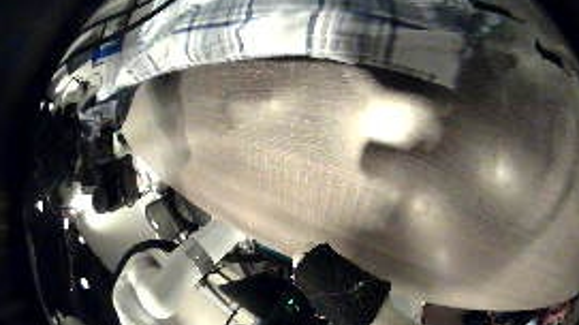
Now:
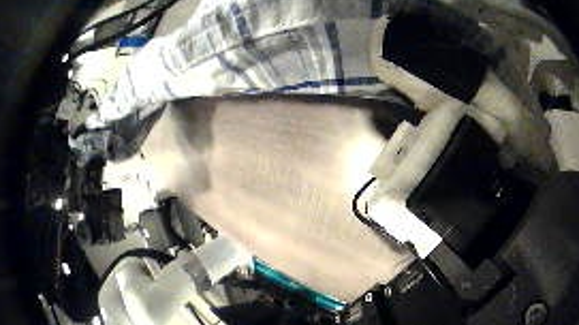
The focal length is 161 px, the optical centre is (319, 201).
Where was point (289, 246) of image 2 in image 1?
[269, 219]
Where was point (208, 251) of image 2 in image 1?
[207, 233]
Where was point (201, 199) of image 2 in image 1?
[189, 183]
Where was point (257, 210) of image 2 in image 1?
[234, 186]
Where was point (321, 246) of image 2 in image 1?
[297, 217]
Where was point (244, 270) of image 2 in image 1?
[246, 245]
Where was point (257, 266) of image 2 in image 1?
[255, 240]
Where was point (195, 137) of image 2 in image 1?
[171, 124]
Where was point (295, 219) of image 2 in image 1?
[268, 191]
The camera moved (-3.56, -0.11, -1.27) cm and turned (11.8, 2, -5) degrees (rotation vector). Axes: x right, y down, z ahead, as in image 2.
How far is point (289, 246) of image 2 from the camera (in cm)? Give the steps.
Match in image 1: (269, 219)
Lens distortion: small
Corrected for the turn = (269, 219) rotated by (-11.8, -2, 5) degrees = (257, 249)
Shift in x = 257 - 289 = -32 px
Pixels from centre = 257 - 319 = -62 px
Depth = (focal length * move right - pixels from centre * move ahead) / shift = (161 * (-3.56) - (-62) * (-1.27)) / (-32) = (-573.16 - 78.74) / (-32) = -651.9 / (-32) = 20.4 cm
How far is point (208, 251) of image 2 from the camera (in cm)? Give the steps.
Match in image 1: (207, 233)
Lens distortion: too large to triangulate
Estimated depth ~ 32.6 cm
